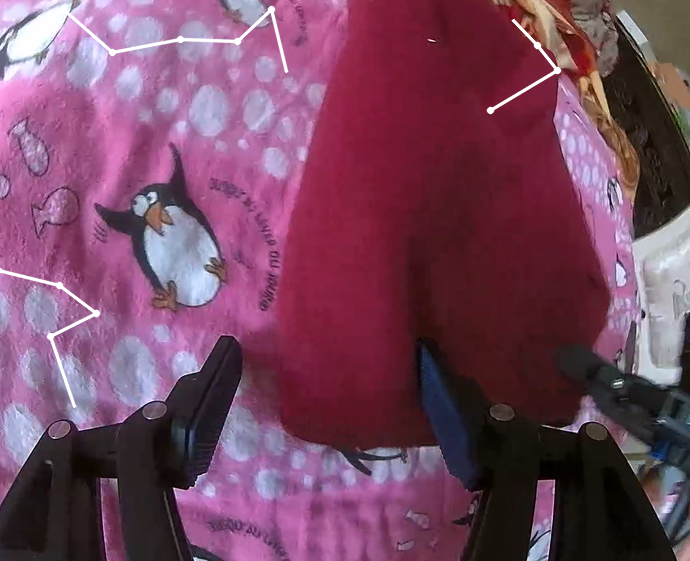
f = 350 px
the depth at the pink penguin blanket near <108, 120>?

95 mm

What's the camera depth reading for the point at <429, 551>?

158 mm

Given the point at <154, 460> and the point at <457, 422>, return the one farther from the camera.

the point at <457, 422>

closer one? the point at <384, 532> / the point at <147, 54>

the point at <147, 54>

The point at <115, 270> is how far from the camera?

98 mm

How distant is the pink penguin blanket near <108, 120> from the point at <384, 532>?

225 mm

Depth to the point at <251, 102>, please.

135 mm

